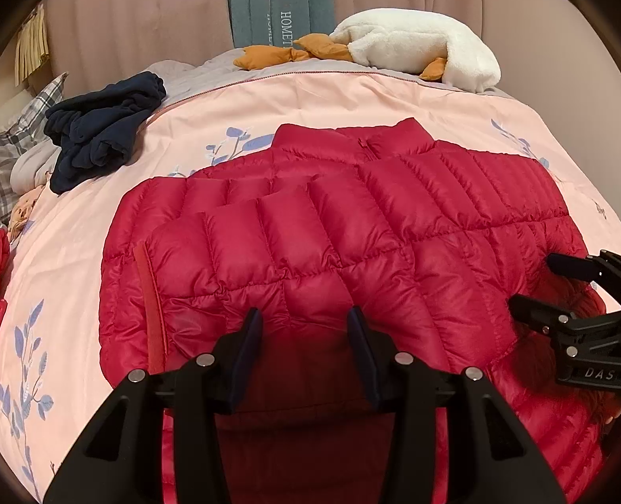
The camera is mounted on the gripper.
Input: For the log: distance between the spot at (498, 360) and the pink duvet at (308, 101)? Give it in cm.
Output: 42.4 cm
Input: The pink duvet at (308, 101) is less than 20 cm from camera, true? Answer yes or no.
Output: no
Input: Report the point-to-point distance between the thin red strip at (149, 307) and the red quilted puffer jacket at (348, 240). Give it in cm.
Output: 11.2 cm
Input: Determine the distance from the spot at (191, 203) to the spot at (457, 292). Give it in cm.
Output: 16.9 cm
Input: What's the distance to the spot at (224, 255) from the camera position? Give it in cm.
Output: 11.7 cm
Input: Tell me the distance from the viewpoint to the red quilted puffer jacket at (348, 240). Give it in cm.
Output: 11.9 cm
